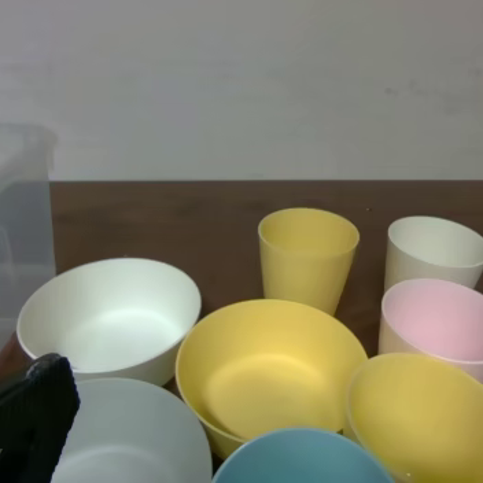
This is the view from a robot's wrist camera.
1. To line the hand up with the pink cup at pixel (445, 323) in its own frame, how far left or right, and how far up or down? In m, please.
The sideways and vertical offset from the gripper's axis to the pink cup at pixel (445, 323) is 0.112 m to the right and 0.112 m down.
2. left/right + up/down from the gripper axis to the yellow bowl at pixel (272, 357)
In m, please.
The in-plane displacement from the gripper axis to the yellow bowl at pixel (272, 357) amounts to 0.008 m to the left and 0.152 m down.
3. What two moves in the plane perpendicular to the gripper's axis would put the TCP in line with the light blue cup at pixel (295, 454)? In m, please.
Shift 0.006 m to the right and 0.097 m down.
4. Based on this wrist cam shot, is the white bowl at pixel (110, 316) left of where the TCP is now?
yes
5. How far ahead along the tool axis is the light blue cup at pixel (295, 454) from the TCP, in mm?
Around 65 mm forward.
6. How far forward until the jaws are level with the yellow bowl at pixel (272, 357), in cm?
Around 19.4 cm to go.
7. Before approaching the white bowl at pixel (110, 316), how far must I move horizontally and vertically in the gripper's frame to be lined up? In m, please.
The sideways and vertical offset from the gripper's axis to the white bowl at pixel (110, 316) is 0.139 m to the left and 0.137 m down.
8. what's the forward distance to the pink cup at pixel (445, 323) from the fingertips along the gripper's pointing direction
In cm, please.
Estimated 18.3 cm.
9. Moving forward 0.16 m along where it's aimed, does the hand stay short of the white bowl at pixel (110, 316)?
yes
